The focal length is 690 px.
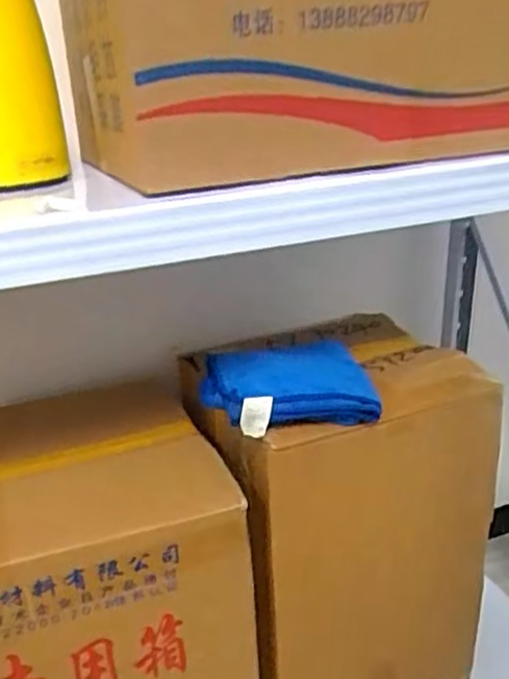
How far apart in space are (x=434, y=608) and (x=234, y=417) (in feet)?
1.425

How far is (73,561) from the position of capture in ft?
2.219

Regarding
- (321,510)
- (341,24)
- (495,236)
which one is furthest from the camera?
(495,236)

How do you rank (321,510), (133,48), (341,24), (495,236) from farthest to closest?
1. (495,236)
2. (321,510)
3. (133,48)
4. (341,24)

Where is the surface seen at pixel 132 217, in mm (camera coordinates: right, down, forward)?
(-102, -100, 582)

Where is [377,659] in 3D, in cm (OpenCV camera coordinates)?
(16.7, 43.4, 90.9)

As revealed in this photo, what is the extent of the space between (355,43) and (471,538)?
63.7cm

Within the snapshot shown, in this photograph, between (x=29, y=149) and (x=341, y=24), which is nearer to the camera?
(x=341, y=24)

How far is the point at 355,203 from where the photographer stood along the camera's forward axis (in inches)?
25.97

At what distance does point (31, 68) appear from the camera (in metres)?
0.760

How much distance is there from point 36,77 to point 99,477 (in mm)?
457

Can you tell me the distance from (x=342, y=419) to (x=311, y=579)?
9.25 inches

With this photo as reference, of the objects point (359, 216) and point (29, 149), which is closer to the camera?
point (359, 216)

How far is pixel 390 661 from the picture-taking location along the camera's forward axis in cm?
91.8

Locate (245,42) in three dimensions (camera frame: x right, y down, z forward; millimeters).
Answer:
(-10, -259, 638)

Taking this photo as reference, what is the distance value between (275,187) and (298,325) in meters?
0.426

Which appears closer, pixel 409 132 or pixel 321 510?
pixel 409 132

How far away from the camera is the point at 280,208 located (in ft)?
2.093

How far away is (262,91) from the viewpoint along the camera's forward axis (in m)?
0.626

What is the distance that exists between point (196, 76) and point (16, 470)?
516mm

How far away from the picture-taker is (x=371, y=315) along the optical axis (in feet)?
3.470

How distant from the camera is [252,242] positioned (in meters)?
0.633

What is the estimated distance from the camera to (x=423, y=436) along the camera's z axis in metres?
0.813
